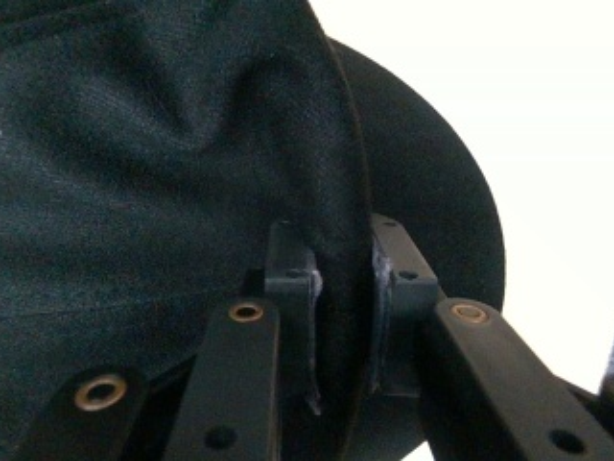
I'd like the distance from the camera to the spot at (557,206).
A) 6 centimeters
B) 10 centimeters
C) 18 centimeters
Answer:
C
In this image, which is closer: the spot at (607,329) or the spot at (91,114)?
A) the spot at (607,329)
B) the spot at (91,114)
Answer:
B
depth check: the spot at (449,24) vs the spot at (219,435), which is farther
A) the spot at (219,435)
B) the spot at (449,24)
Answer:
B
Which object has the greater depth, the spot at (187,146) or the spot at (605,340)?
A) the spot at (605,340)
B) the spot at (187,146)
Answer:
A
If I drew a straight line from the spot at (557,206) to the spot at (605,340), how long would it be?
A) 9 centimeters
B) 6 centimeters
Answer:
B
